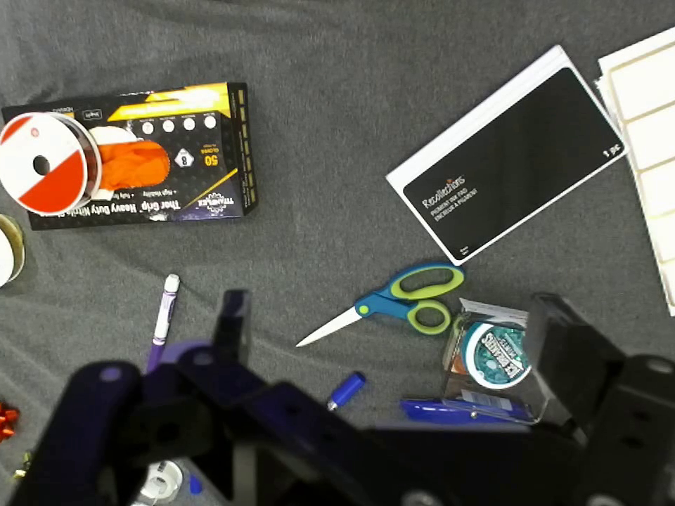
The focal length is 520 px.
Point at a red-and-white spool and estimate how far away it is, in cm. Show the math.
Position in the image: (48, 159)
Opposite edges: (48, 112), (48, 215)
Apparent size = 215 - 112 = 103 px
True size ~ 10.0 cm
Depth = focal length * true size / apparent size = 520 * 10.0 / 103 = 50.5 cm
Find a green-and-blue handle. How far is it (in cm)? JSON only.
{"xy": [383, 303], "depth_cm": 57.7}
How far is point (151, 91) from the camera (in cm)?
50.0
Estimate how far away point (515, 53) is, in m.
0.49
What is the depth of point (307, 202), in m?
0.56
